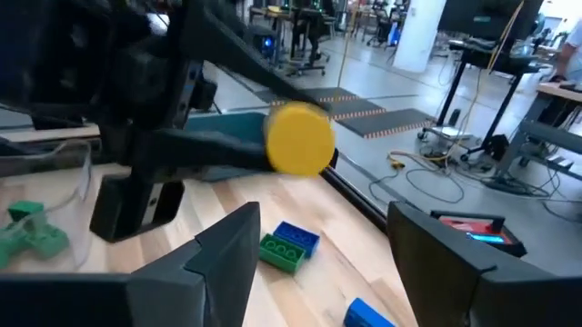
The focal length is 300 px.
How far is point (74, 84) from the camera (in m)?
0.126
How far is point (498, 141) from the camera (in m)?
3.156
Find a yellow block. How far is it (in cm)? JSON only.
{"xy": [300, 137], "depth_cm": 12.9}
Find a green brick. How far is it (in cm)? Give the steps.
Position in the image: (282, 253)
Edges: (274, 265), (286, 241)
Span in the image = √((286 − 274)² + (265 − 241)²) = 27 px
Physical span ≈ 3.7 cm
Depth = focal length × physical span ÷ span in the image = 300 × 3.7 ÷ 27 = 41.1 cm
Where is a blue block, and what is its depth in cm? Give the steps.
Position in the image: (294, 234)
Edges: (279, 224), (315, 248)
Span in the image = √((315 − 279)² + (248 − 224)²) = 43 px
Physical span ≈ 6.7 cm
Depth = focal length × physical span ÷ span in the image = 300 × 6.7 ÷ 43 = 46.7 cm
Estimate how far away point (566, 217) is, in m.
2.388
